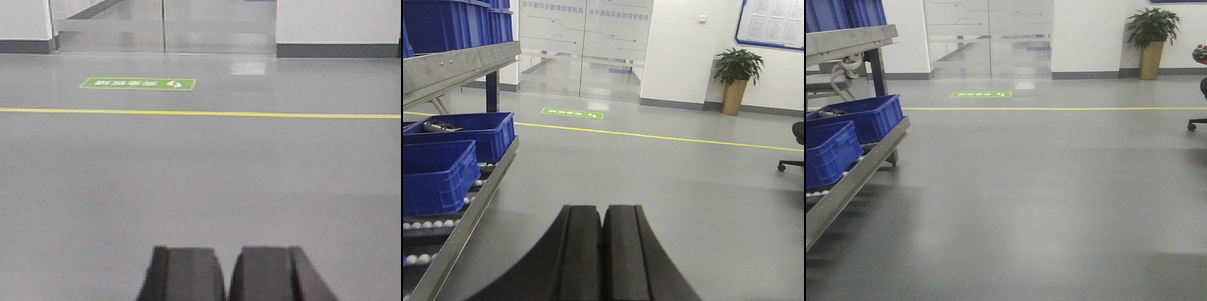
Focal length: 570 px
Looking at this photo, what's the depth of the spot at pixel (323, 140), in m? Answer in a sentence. In camera coordinates, the spot at pixel (323, 140) has a depth of 2.75 m.
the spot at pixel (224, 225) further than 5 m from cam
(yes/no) No.
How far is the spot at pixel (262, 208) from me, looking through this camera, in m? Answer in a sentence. From the viewpoint of this photo, the spot at pixel (262, 208) is 2.12 m away.
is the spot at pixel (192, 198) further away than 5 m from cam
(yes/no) No.
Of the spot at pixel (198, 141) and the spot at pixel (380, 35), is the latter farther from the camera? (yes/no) Yes.
